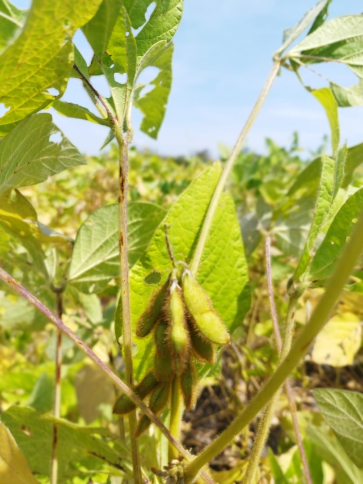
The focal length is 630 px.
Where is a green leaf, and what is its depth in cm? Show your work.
Position in the image: (212, 262)
Edges: (138, 378), (219, 165)
Size in pixels = √((219 − 138)² + (378 − 165)²) = 228 px
Real size ≈ 13.0 cm
Depth = focal length × real size ÷ size in pixels = 630 × 13.0 ÷ 228 = 35.9 cm
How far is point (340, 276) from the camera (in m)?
0.220
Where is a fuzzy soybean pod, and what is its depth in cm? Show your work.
Position in the image: (178, 330)
Edges: (174, 287), (180, 373)
Size in pixels = √((180 − 174)² + (373 − 287)²) = 86 px
Real size ≈ 3.9 cm
Depth = focal length × real size ÷ size in pixels = 630 × 3.9 ÷ 86 = 28.6 cm
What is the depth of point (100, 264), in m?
0.435
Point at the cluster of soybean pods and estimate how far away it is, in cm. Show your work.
Position in the image: (176, 342)
Edges: (139, 434), (195, 280)
Size in pixels = √((195 − 139)² + (434 − 280)²) = 164 px
Real size ≈ 7.7 cm
Depth = focal length × real size ÷ size in pixels = 630 × 7.7 ÷ 164 = 29.6 cm
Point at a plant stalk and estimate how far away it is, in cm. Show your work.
Position in the image: (229, 168)
Edges: (190, 270), (277, 59)
Size in pixels = √((277 − 190)² + (270 − 59)²) = 228 px
Real size ≈ 13.1 cm
Depth = focal length × real size ÷ size in pixels = 630 × 13.1 ÷ 228 = 36.2 cm
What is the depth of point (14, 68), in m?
0.288
